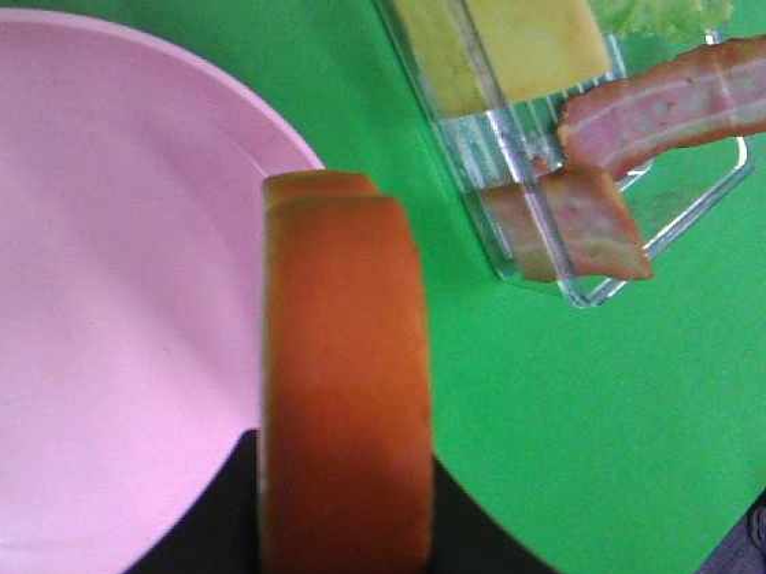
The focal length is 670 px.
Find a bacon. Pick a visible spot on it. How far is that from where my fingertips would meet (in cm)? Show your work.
Where the fingertips would meet: pixel (324, 476), depth ≈ 12.1 cm
Bacon: pixel (703, 96), depth ≈ 31.9 cm
Forward = object depth - fingertip depth = 31.9 - 12.1 = 19.8 cm
Right of the fingertips ≈ 17.7 cm
Down from the fingertips ≈ -12.6 cm
Straight-line distance = √(forward² + right² + down²) = √(19.8² + 17.7² + (-12.6)²) = 29.4 cm
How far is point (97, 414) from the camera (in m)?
0.229
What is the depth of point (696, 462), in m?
0.402
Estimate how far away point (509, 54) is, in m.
0.236
